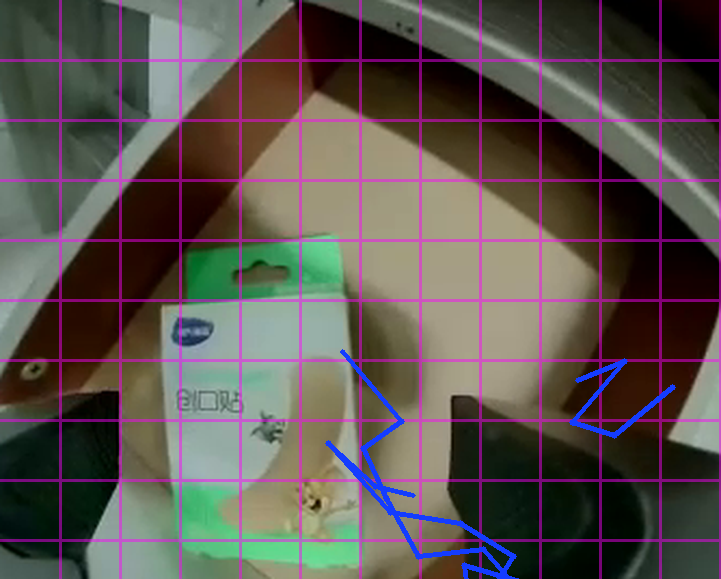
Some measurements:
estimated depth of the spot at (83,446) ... 0.06 m.
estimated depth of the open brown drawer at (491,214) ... 0.15 m.
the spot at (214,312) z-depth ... 0.11 m.
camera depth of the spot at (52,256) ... 0.08 m.
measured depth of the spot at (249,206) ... 0.14 m.
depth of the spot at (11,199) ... 0.44 m.
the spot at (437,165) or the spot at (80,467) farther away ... The spot at (437,165).
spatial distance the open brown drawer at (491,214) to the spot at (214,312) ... 0.13 m.
